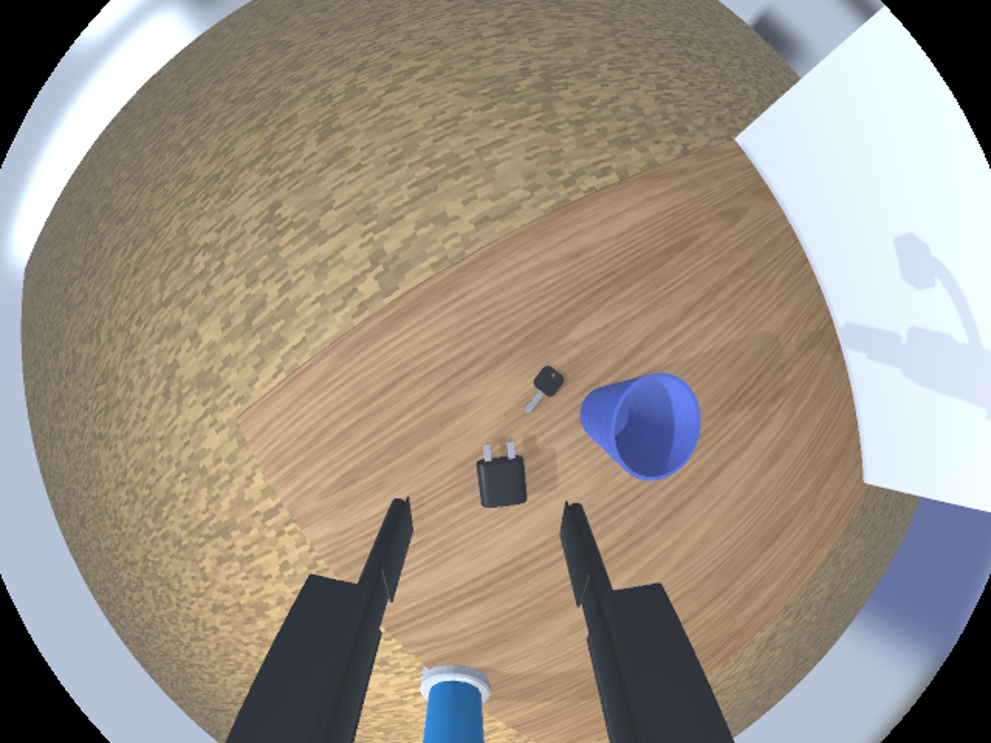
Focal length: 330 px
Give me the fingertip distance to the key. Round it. 21 cm
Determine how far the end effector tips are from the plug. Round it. 18 cm
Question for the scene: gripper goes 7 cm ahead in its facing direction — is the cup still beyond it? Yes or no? yes
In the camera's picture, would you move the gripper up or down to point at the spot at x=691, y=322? up
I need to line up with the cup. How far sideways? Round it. right 14 cm
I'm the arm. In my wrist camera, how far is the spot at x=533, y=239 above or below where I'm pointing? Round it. up 13 cm
